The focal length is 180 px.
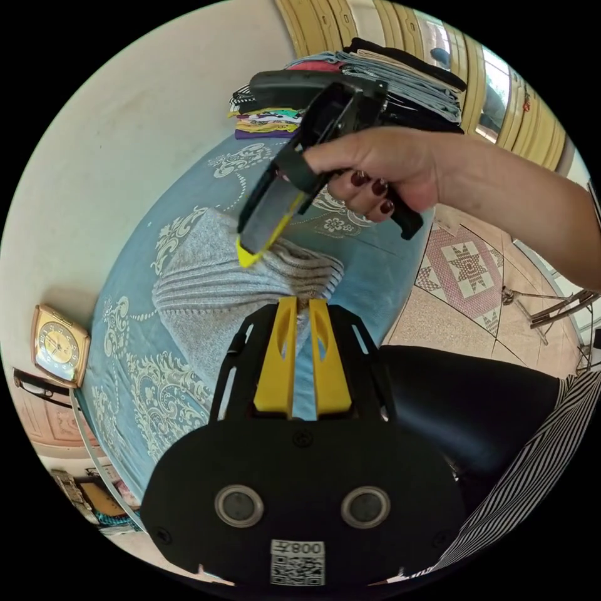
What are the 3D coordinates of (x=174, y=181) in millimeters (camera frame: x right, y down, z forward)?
(-616, -593, 585)

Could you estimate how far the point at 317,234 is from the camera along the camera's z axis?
0.337 m

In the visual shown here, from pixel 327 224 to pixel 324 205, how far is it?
0.203 ft

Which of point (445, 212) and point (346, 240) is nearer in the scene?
point (346, 240)

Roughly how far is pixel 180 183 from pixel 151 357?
2.390ft

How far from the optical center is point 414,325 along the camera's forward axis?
30.99 inches

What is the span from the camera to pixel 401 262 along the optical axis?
0.296 m

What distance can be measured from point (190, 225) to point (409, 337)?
102.7 centimetres

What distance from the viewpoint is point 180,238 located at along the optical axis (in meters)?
0.437

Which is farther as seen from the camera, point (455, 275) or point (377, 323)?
point (455, 275)

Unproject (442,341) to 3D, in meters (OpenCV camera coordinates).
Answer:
(0.723, 0.189, 0.726)

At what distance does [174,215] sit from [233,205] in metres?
0.277

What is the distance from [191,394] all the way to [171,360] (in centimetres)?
9.6

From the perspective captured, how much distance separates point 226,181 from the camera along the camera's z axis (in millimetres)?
477

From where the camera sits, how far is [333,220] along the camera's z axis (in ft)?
1.121

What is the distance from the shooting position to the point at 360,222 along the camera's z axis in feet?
1.072

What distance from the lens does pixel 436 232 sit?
35.63 inches

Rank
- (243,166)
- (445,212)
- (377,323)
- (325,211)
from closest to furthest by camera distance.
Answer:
(377,323) < (325,211) < (243,166) < (445,212)

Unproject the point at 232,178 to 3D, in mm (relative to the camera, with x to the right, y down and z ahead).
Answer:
(-236, -425, 475)

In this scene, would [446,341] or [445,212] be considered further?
[445,212]

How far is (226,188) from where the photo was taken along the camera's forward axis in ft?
1.518

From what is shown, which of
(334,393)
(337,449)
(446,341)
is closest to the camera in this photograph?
(337,449)

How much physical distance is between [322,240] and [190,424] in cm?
47.6
